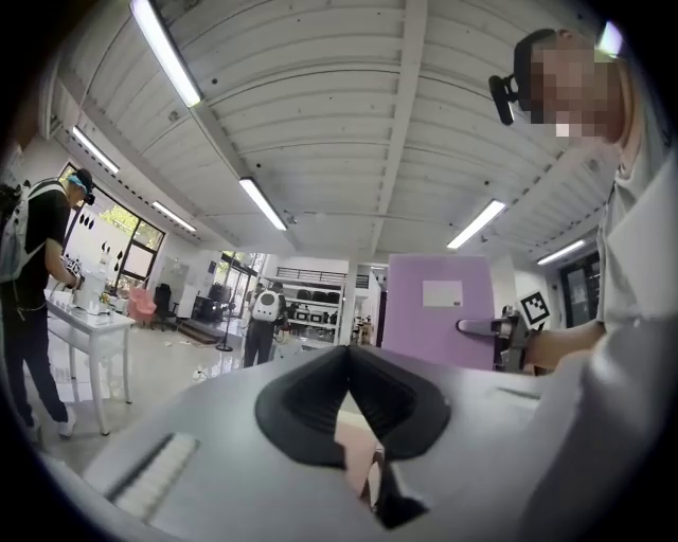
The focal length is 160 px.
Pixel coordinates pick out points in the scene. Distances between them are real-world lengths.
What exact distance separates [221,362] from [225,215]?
2.91 metres

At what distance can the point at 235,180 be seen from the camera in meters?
2.01

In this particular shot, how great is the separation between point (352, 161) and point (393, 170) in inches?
20.15

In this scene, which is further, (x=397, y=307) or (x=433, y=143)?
(x=433, y=143)

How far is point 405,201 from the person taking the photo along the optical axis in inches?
85.94

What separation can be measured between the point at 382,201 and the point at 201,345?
463.6 centimetres

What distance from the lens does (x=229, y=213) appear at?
112.70 inches

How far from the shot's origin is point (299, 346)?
2593mm

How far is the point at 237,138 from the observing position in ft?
4.45

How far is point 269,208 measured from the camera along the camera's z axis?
2091 millimetres

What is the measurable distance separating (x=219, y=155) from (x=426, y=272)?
228.3 cm

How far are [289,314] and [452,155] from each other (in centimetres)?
375.5

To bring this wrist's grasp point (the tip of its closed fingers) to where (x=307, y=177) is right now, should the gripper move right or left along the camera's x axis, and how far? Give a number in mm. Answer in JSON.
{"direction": "left", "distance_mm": 489}

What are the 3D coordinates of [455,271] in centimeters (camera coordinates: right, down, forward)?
(25.3, 0.7, 32.0)

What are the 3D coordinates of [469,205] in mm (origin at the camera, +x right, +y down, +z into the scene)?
(1902, -945, 1941)

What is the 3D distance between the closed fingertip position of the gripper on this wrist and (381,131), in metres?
1.88

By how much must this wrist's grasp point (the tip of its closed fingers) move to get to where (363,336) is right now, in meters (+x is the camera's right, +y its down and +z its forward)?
(0.721, 2.336, 5.242)

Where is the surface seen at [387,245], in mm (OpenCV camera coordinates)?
(1010, -541, 3572)

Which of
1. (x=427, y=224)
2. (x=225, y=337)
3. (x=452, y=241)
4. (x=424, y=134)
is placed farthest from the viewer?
(x=225, y=337)

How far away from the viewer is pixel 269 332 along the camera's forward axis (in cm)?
206.9

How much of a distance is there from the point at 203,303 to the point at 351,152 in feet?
20.36

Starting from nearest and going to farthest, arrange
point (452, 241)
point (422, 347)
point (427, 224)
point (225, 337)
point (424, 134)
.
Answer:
point (422, 347) → point (424, 134) → point (452, 241) → point (427, 224) → point (225, 337)

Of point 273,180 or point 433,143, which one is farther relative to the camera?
point 273,180

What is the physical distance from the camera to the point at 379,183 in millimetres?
1947

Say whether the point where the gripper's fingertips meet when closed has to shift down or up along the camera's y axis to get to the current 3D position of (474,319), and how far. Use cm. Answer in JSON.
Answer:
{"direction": "down", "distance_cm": 5.6}

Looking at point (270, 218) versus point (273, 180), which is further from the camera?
point (270, 218)

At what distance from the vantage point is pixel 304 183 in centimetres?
209.1
